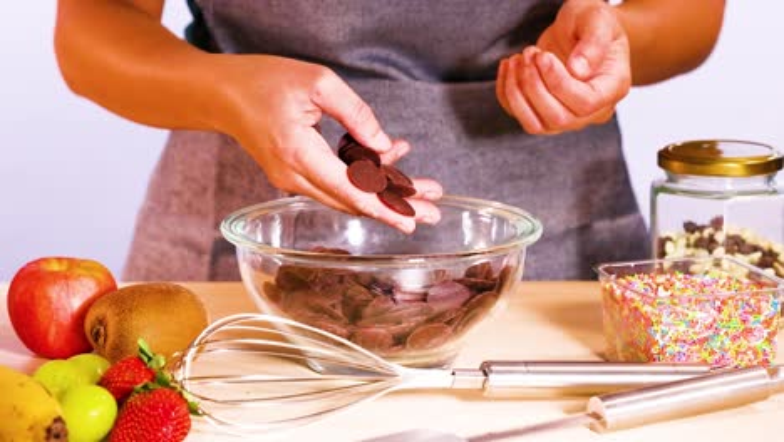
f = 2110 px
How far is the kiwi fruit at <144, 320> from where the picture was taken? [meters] ~1.16 meters
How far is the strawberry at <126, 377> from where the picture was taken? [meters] ~1.08 meters
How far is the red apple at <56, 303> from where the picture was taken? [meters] ~1.19 meters
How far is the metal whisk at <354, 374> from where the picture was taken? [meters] ~1.17 meters
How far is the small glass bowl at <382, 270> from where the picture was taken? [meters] ~1.14 meters
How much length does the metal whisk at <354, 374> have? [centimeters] ~29 centimeters
